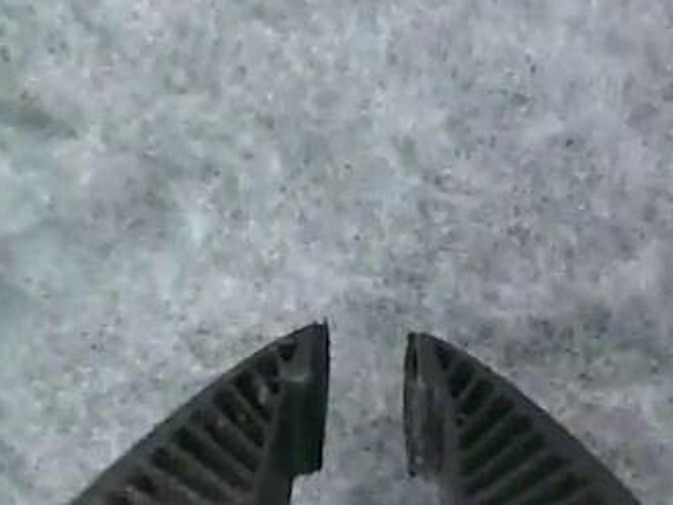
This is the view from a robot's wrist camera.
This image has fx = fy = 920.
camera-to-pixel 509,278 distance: 14.3 centimeters.
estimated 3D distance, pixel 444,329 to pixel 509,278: 1.3 centimeters.
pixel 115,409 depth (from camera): 14.5 centimeters.
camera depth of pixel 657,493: 14.3 centimeters.
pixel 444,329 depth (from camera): 14.3 centimeters.
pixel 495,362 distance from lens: 14.3 centimeters.
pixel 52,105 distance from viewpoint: 14.4 centimeters.
